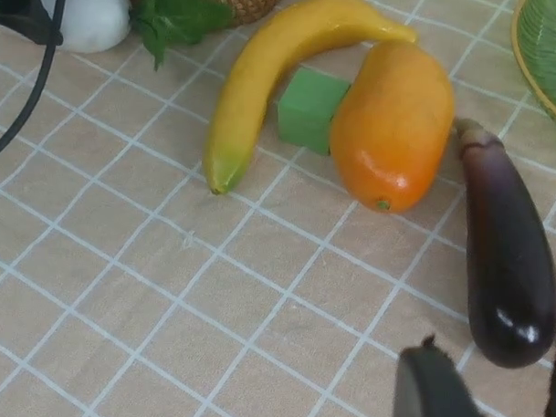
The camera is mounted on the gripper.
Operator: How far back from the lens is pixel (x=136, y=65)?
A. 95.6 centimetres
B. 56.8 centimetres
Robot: B.
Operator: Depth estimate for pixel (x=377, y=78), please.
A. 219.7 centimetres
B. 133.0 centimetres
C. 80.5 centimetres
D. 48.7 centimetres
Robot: D.
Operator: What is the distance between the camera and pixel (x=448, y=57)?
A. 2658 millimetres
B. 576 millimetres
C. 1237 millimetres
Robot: B.
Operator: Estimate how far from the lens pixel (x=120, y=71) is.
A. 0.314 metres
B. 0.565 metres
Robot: B.
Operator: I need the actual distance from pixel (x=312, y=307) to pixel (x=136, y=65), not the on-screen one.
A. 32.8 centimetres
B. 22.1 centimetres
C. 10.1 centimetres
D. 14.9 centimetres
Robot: B.
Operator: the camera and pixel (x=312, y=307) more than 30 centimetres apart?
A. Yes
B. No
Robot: A.
